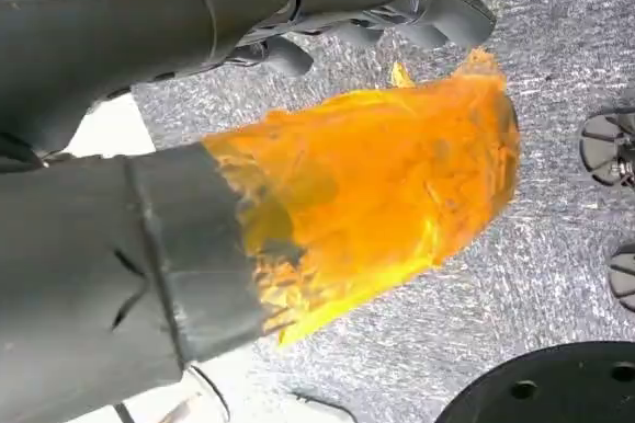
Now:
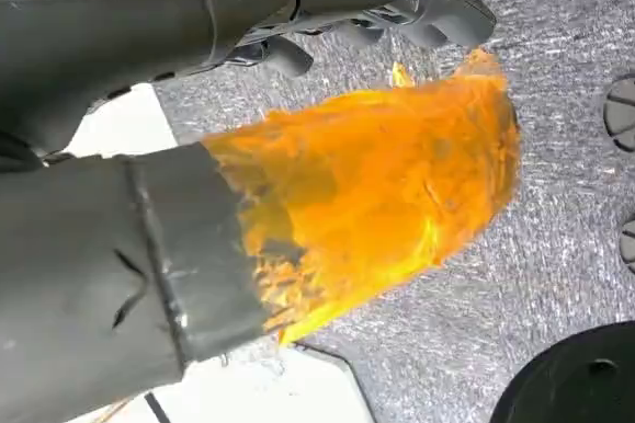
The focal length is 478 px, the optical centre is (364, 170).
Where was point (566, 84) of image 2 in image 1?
[543, 123]
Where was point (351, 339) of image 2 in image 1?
[352, 388]
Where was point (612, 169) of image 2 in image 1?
[595, 203]
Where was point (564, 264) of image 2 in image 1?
[557, 302]
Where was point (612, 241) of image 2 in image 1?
[602, 276]
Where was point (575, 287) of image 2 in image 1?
[570, 325]
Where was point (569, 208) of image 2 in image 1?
[557, 244]
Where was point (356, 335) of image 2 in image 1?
[358, 384]
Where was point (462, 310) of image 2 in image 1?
[461, 353]
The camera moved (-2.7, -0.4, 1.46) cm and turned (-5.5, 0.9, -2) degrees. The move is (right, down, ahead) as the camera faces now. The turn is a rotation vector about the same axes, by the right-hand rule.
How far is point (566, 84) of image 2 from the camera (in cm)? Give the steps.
Same point in image 1: (543, 123)
Lens distortion: small
With the camera's turn undone = (543, 123) rotated by (5.5, -0.9, 2) degrees = (539, 83)
Shift in x = 539 − 566 = -27 px
Pixels from centre = 539 − 364 = 175 px
Depth = (focal length × move right − pixels from centre × move ahead) ÷ shift = (478 × (-2.7) − 175 × 1.46) ÷ (-27) = (-1290.6 − 255.5) ÷ (-27) = -1546.1 ÷ (-27) = 57.3 cm
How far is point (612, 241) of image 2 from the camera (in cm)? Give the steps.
Same point in image 1: (602, 276)
Lens distortion: small
With the camera's turn undone = (602, 276) rotated by (5.5, -0.9, 2) degrees = (586, 236)
Shift in x = 586 − 612 = -26 px
Pixels from centre = 586 − 364 = 222 px
Depth = (focal length × move right − pixels from centre × move ahead) ÷ shift = (478 × (-2.7) − 222 × 1.46) ÷ (-26) = (-1290.6 − 324.12) ÷ (-26) = -1614.72 ÷ (-26) = 62.1 cm
